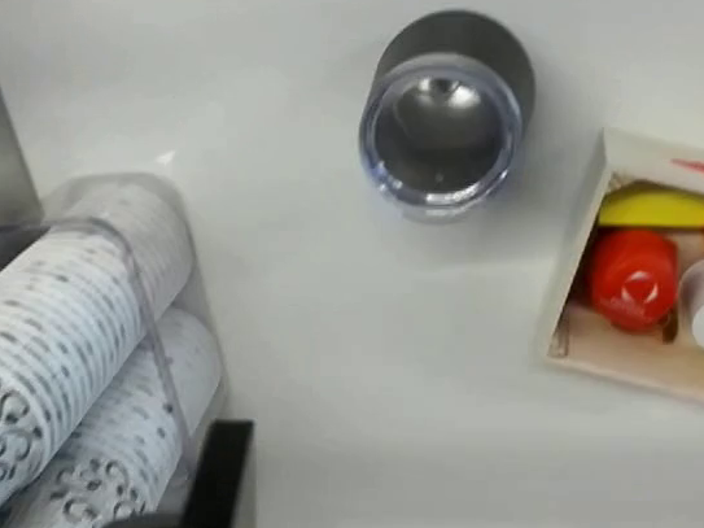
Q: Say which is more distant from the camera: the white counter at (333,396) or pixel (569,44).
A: Of the white counter at (333,396) and pixel (569,44), the one farther from the camera is the white counter at (333,396).
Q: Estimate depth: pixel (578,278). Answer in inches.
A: Pixel (578,278) has a depth from the camera of 24.6 inches.
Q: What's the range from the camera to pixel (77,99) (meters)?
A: Relative to the camera, pixel (77,99) sits at a depth of 0.627 meters.
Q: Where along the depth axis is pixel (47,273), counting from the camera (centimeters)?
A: Pixel (47,273) has a depth from the camera of 53.2 centimeters.
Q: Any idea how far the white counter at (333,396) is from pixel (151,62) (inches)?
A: Measured point to point, the white counter at (333,396) and pixel (151,62) are 10.7 inches apart.
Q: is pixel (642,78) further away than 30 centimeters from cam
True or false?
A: true
